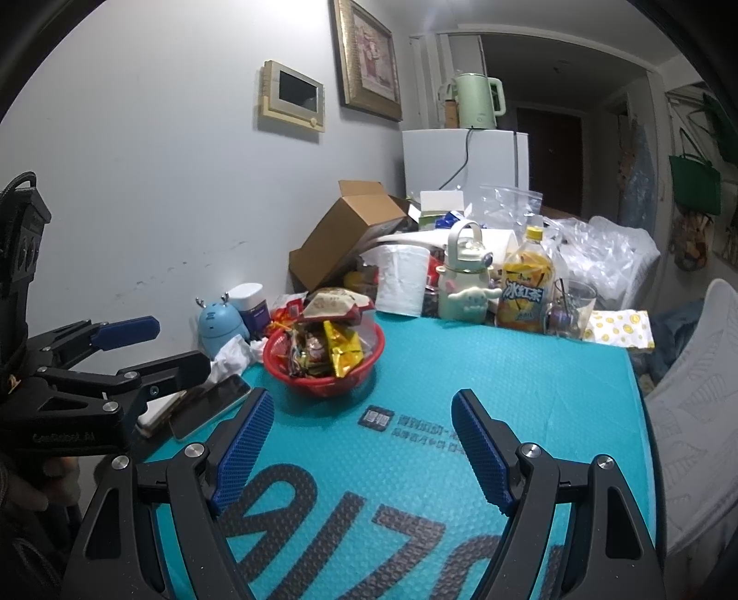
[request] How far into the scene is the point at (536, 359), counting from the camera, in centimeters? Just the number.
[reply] 38.3
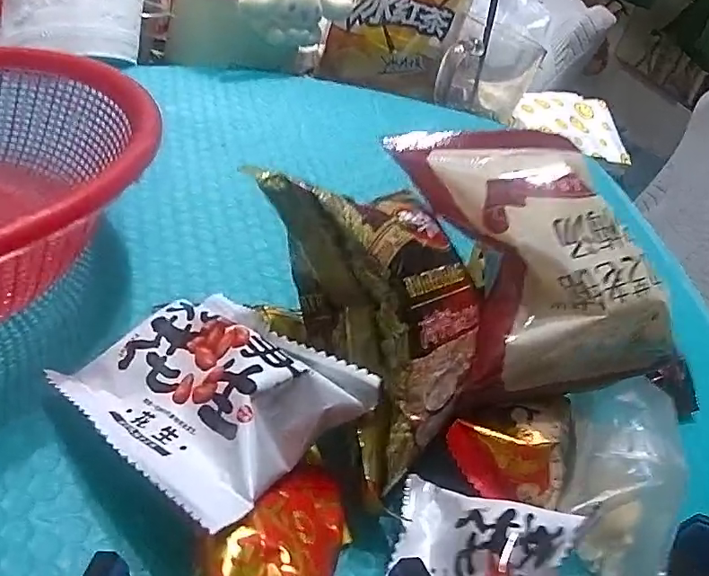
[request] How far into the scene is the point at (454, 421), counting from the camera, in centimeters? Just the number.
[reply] 15.7
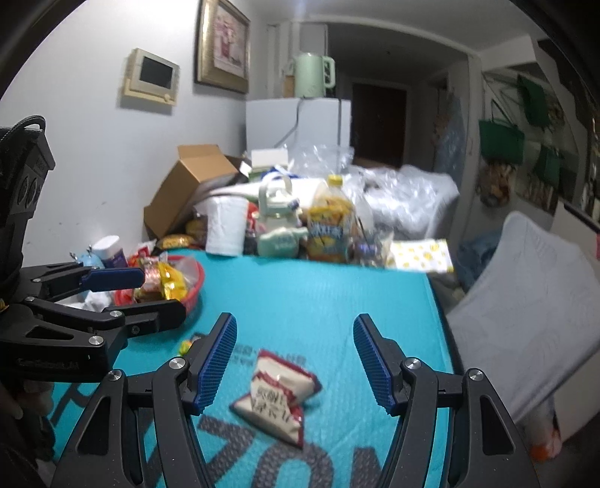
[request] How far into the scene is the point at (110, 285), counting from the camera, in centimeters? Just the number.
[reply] 14.6
